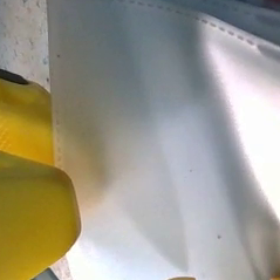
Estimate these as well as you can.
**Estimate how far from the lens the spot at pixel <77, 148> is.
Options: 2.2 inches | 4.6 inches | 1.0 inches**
4.6 inches

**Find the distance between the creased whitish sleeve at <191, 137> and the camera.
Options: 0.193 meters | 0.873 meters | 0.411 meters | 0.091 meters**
0.091 meters

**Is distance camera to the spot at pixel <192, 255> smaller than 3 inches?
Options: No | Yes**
No

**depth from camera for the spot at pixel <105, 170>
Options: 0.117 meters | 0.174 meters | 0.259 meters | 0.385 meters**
0.117 meters

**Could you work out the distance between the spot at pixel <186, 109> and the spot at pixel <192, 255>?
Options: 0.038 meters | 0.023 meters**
0.038 meters

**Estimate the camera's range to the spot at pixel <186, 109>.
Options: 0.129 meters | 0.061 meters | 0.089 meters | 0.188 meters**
0.089 meters

